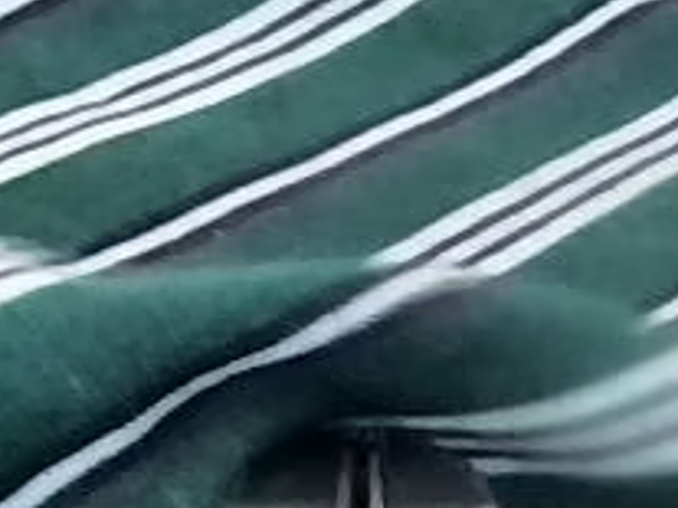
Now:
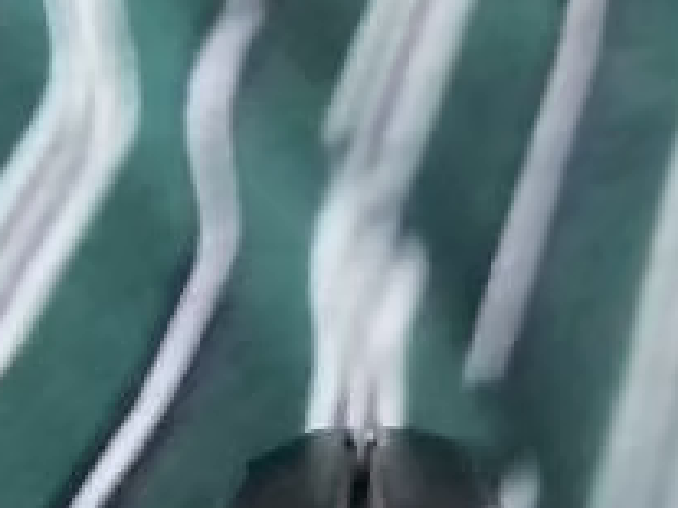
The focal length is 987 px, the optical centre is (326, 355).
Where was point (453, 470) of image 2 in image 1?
on the gripper
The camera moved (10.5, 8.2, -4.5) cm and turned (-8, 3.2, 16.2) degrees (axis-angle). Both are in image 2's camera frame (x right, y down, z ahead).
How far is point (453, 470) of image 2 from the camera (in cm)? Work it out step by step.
Match in image 1: it moves with the camera, so can't triangulate
Estimated depth ≈ 7.9 cm
